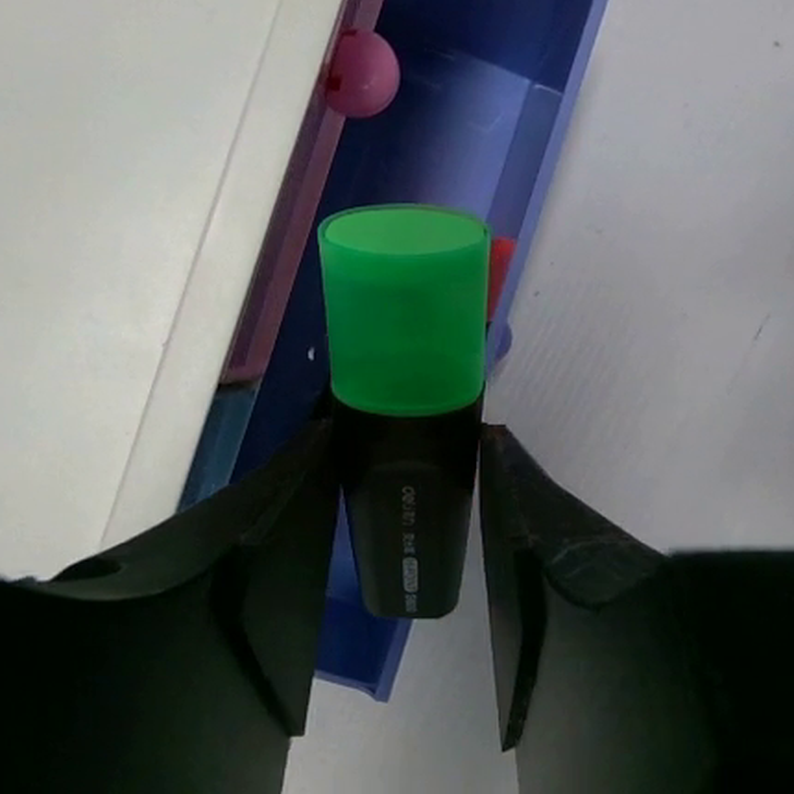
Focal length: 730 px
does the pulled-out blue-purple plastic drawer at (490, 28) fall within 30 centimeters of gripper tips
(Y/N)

Y

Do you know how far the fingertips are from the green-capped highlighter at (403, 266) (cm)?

5.0

